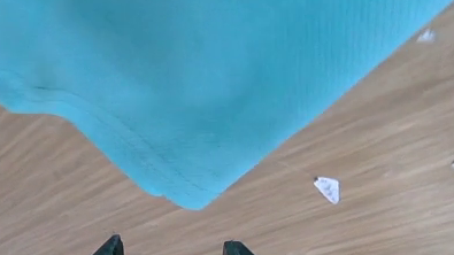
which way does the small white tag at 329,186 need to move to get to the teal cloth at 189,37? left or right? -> left
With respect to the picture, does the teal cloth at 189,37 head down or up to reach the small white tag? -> down
